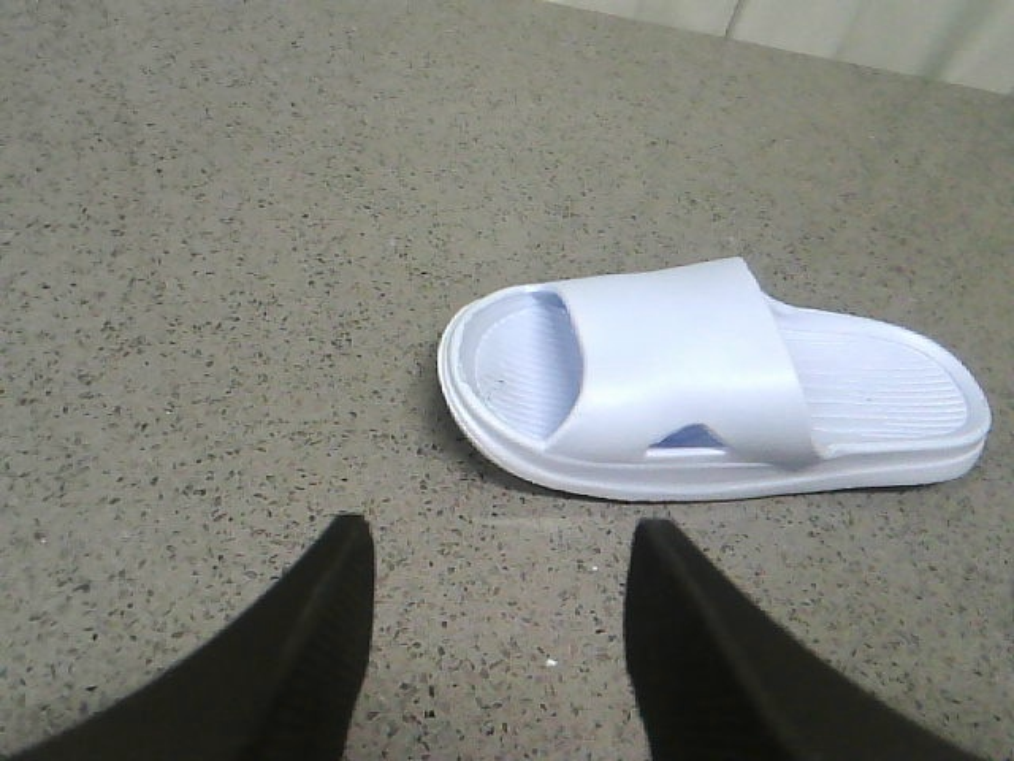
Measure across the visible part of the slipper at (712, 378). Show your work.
Actual size ≈ 9.2 cm
Edges: (703, 264), (722, 497)
Apparent size = sqrt((722 - 703)^2 + (497 - 264)^2) = 234 px
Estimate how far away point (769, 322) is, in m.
0.290
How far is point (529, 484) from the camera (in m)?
0.290
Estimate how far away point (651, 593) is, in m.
0.103
